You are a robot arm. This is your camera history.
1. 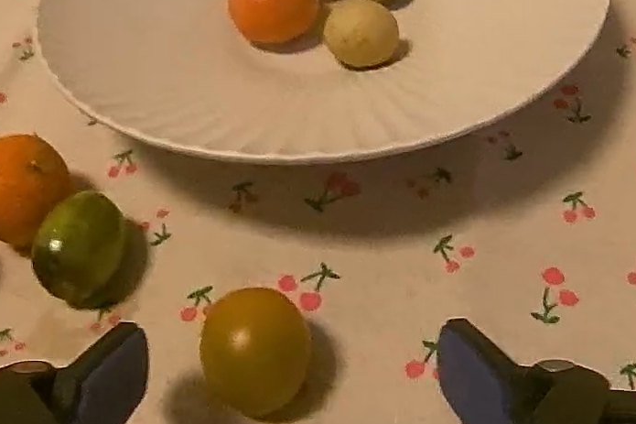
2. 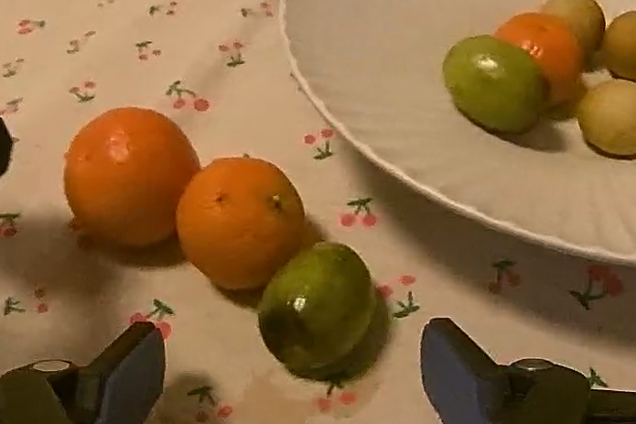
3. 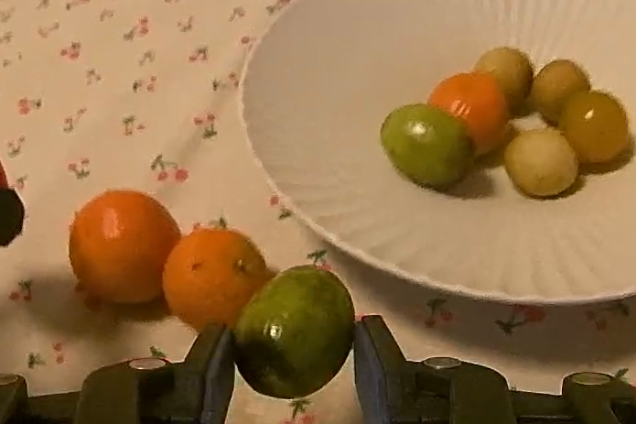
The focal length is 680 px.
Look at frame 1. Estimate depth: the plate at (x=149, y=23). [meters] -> Maybe 0.260 m.
